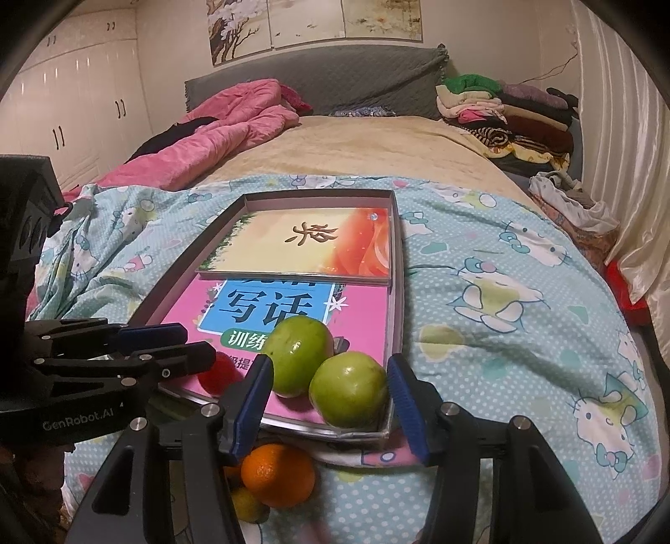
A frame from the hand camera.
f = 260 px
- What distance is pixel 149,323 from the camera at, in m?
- That's 0.203 m.
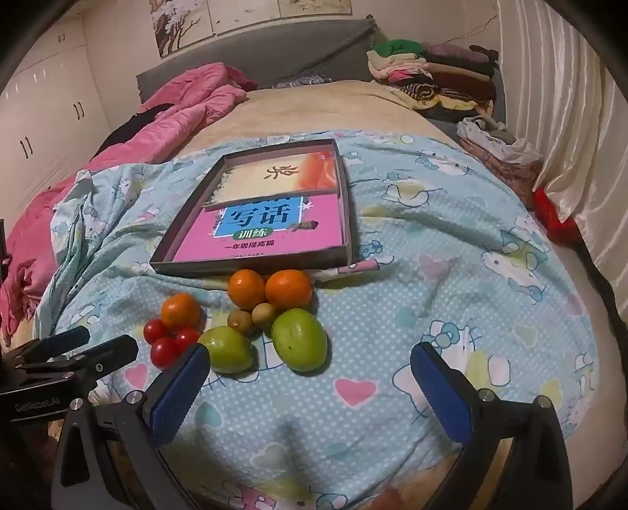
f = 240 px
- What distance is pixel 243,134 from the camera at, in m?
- That's 0.584 m.
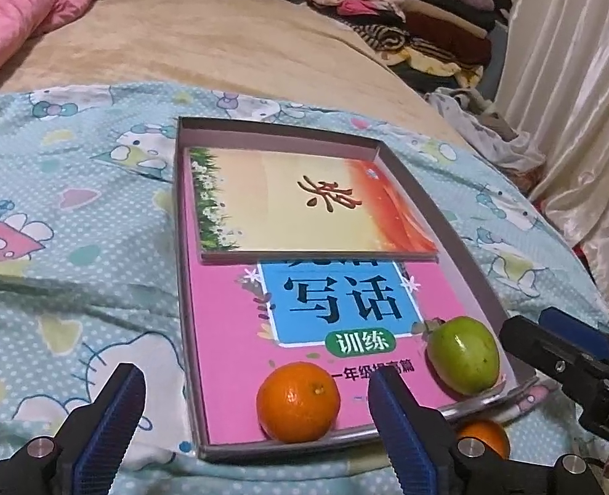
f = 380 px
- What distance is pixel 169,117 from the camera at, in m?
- That's 0.380 m.
